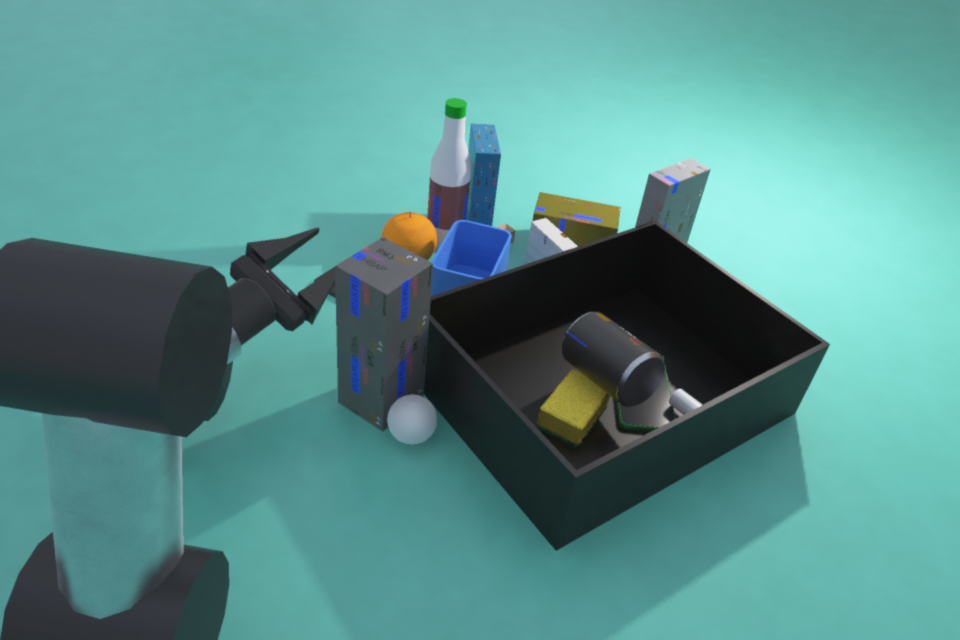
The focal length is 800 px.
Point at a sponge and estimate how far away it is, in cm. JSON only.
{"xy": [572, 409], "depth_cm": 94.2}
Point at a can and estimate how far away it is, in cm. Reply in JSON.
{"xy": [613, 359], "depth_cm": 91.9}
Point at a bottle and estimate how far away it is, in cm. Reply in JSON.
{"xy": [450, 172], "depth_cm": 114.4}
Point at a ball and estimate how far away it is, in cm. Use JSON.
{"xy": [412, 419], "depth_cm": 89.0}
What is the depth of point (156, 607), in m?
0.51
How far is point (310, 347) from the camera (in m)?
1.04
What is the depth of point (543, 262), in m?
1.03
